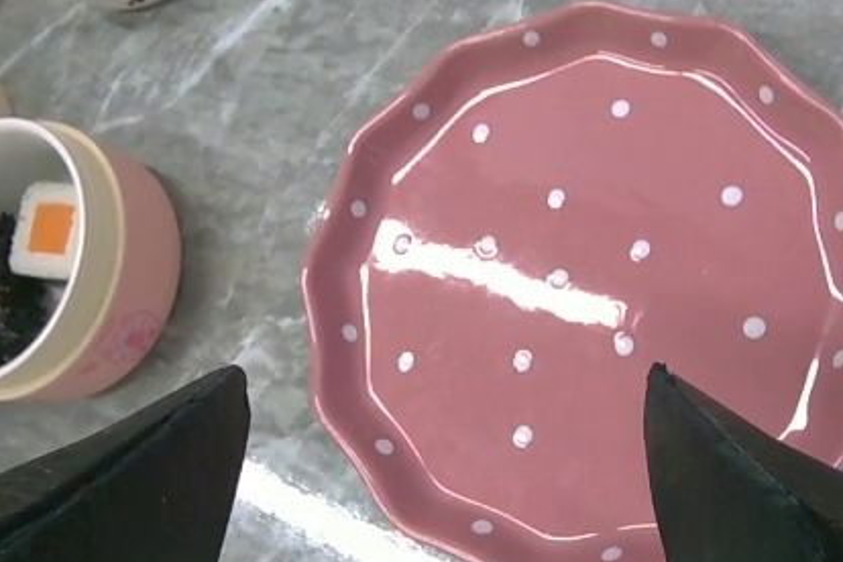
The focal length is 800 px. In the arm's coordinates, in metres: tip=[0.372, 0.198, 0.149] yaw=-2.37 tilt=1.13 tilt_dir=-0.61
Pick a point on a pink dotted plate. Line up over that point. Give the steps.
Pink dotted plate: at (605, 192)
Spot straight below the gripper: (597, 424)
Offset right in the picture ≈ 0.007 m
Offset up in the picture ≈ 0.079 m
Picture right, in the arm's axes = (cos(yaw), sin(yaw)) = (cos(-2.37), sin(-2.37)) = (-0.717, -0.697)
Picture up, in the arm's axes = (-sin(yaw), cos(yaw)) = (0.697, -0.717)
Move = offset right × picture right + offset up × picture up = 0.007 × (-0.717, -0.697) + 0.079 × (0.697, -0.717) = (0.050, -0.062) m
Goal = tip + move = (0.372, 0.198) + (0.050, -0.062) = (0.422, 0.136) m
Length of the move = √(0.050² + (-0.062)²) = 0.080 m
Lined up already (within 0.02 m)? 0.080 ≥ 0.02, so no
